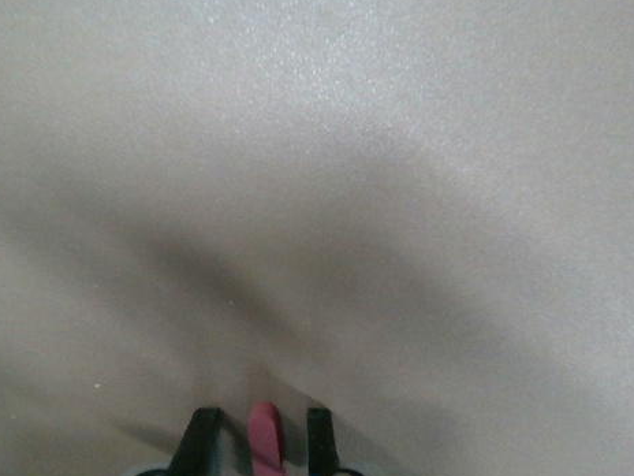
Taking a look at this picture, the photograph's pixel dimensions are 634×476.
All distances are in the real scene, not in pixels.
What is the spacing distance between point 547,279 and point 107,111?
0.127 m

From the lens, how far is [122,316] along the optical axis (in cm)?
14.7

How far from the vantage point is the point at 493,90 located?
0.453ft

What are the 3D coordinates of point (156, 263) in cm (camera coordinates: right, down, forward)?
(-4.4, 0.7, 14.4)

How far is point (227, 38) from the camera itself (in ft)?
0.438

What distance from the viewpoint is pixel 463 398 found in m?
0.154

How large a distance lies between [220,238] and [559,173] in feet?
0.302

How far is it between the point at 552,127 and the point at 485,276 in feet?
0.141

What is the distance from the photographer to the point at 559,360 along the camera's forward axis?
0.502 ft

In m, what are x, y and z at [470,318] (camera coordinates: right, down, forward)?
(0.043, 0.022, 0.150)

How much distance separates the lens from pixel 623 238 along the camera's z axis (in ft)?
0.481

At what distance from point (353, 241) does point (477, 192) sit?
0.036 meters

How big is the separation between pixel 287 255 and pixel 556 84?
0.272 feet

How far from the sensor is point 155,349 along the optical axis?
0.149 meters

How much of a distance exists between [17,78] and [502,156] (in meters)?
0.129

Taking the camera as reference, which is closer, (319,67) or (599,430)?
(319,67)

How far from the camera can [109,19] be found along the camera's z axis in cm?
13.2

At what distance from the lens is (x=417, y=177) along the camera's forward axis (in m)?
0.142

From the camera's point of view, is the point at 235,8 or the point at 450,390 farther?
the point at 450,390

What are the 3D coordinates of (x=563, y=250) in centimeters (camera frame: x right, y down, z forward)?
(6.7, 0.4, 14.7)

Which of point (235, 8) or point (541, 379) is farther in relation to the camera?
point (541, 379)
